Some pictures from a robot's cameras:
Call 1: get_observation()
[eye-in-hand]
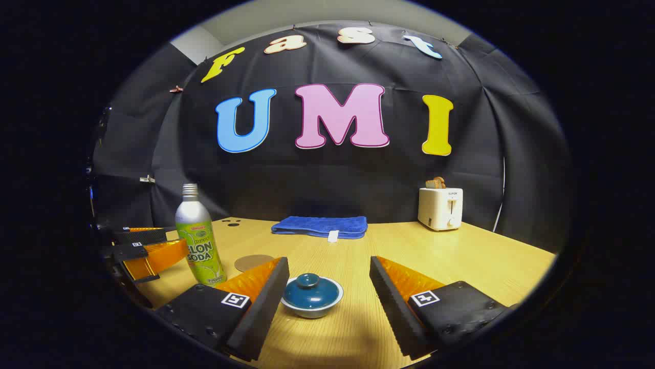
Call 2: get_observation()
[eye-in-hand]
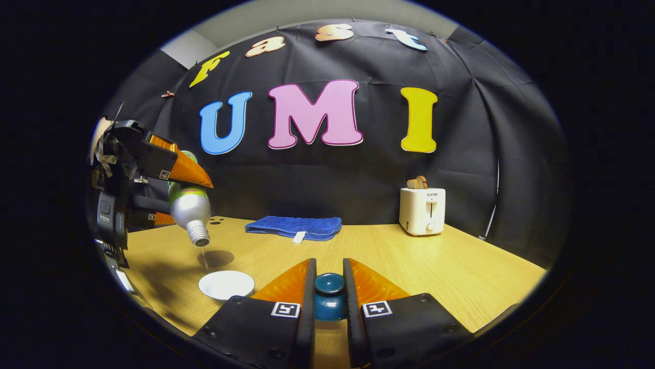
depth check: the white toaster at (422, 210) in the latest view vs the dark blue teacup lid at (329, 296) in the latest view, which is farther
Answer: the white toaster
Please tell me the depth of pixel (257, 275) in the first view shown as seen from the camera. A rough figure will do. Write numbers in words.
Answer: one hundred three millimetres
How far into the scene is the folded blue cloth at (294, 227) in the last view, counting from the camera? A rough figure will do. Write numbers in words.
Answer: five hundred eighty-nine millimetres
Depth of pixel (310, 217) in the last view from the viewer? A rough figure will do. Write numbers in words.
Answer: six hundred ninety-nine millimetres
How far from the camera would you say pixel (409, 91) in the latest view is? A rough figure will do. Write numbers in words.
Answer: four hundred eighty-six millimetres
